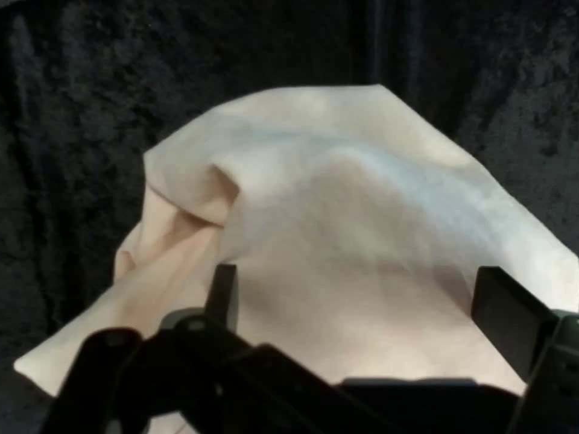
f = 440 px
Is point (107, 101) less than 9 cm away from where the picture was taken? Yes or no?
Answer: no
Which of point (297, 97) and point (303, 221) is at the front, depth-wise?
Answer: point (303, 221)
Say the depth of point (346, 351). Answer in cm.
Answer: 16 cm
